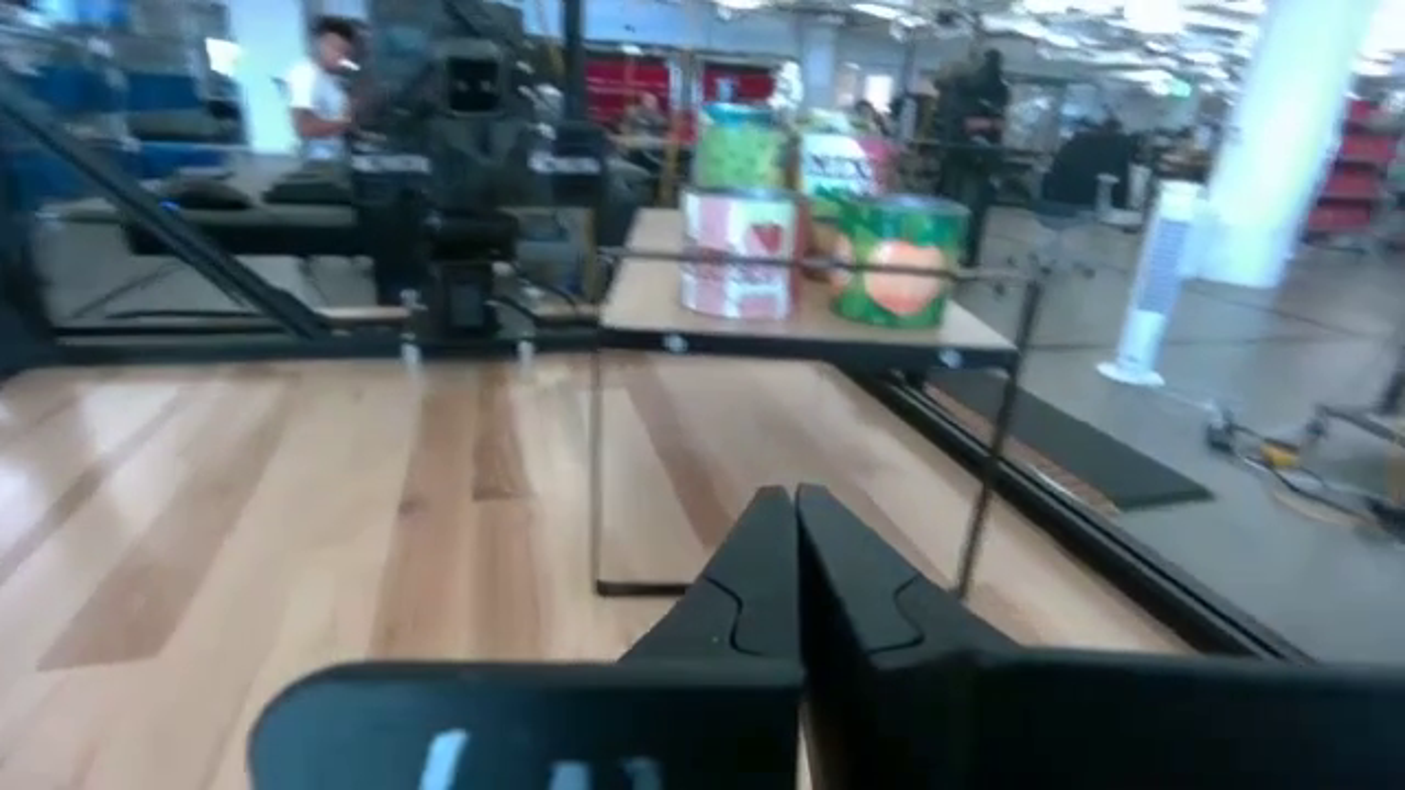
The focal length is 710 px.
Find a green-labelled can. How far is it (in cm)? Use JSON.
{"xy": [738, 154], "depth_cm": 51.7}
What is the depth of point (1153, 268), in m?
3.467
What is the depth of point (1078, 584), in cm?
41.0
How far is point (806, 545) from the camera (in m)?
0.082
